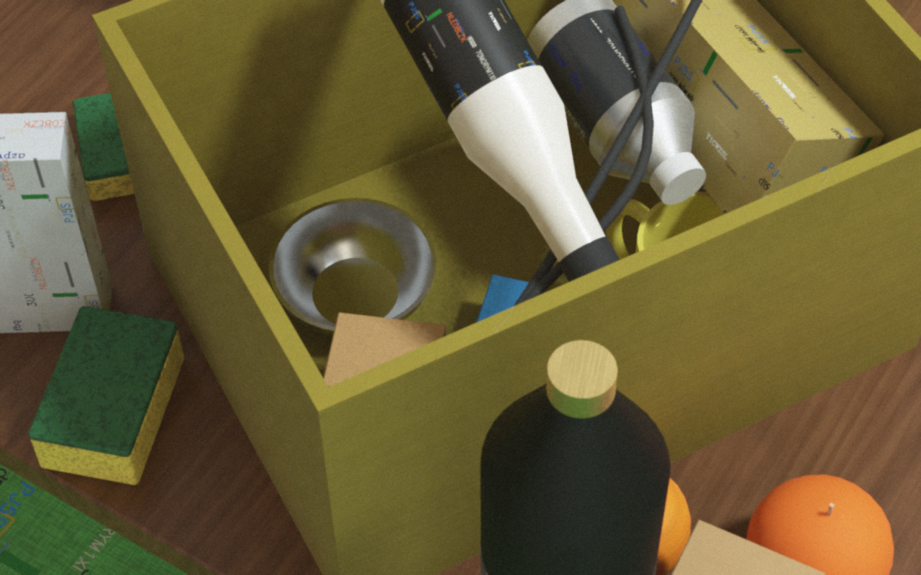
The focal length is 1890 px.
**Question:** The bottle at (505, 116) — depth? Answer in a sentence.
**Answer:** Measured from the camera, the bottle at (505, 116) is 100.5 cm away.

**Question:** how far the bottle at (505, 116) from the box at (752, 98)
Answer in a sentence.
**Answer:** From the bottle at (505, 116) to the box at (752, 98) it is 16.3 cm.

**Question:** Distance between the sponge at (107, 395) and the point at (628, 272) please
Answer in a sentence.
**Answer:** From the sponge at (107, 395) to the point at (628, 272) it is 35.1 cm.

